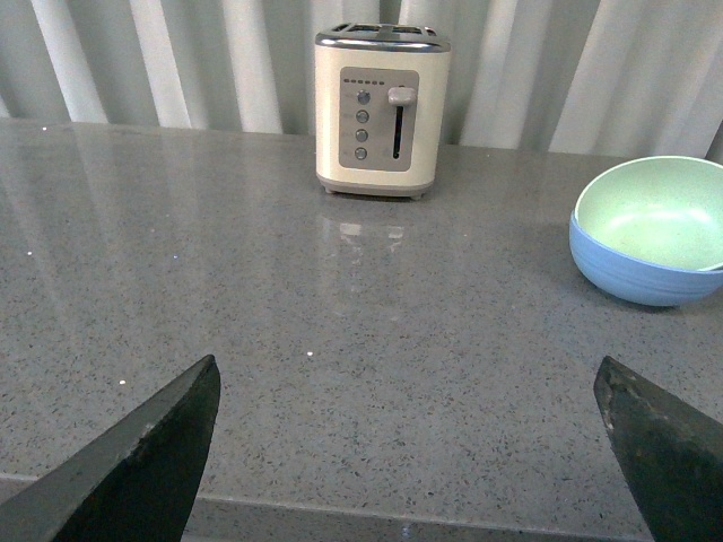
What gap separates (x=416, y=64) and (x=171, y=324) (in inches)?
13.78

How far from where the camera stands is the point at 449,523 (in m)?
0.224

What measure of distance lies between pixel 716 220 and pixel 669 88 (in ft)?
1.478

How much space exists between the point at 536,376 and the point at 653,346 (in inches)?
4.38

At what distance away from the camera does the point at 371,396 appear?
0.292 meters

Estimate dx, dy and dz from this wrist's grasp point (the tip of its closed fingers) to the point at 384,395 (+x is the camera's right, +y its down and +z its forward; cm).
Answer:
(0.6, 5.5, 19.1)

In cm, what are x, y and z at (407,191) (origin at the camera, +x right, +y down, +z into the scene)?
(5.6, -10.4, 54.5)

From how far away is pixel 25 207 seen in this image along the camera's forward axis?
0.516 metres

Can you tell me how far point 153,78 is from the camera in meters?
0.778

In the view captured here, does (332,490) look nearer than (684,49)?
Yes

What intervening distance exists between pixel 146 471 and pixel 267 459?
0.194 meters

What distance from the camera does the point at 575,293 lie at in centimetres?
40.5

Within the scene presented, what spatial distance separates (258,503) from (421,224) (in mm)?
359

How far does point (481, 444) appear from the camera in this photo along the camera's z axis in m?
0.264

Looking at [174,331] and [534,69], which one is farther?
[534,69]

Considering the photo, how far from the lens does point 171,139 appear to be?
76.5cm

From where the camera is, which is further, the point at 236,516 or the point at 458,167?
the point at 458,167

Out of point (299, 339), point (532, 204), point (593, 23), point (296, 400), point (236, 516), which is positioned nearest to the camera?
point (236, 516)

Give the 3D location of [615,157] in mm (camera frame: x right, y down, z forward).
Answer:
(442, -210, 779)

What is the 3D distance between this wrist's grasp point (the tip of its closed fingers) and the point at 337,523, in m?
0.164

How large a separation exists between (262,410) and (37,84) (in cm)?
86.6

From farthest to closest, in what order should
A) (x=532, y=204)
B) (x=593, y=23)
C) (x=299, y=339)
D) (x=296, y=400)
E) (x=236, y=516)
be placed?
(x=593, y=23) > (x=532, y=204) > (x=299, y=339) > (x=296, y=400) > (x=236, y=516)

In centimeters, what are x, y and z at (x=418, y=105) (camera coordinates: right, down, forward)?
(6.2, -18.7, 48.7)

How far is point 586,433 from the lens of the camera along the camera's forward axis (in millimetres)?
273

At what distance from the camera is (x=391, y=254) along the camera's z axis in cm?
45.2

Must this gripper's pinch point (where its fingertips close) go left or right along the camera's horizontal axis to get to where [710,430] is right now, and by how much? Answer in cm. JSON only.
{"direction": "right", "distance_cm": 5.0}

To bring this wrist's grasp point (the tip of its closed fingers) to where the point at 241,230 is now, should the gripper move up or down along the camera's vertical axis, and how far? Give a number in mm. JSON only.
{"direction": "up", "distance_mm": 72}
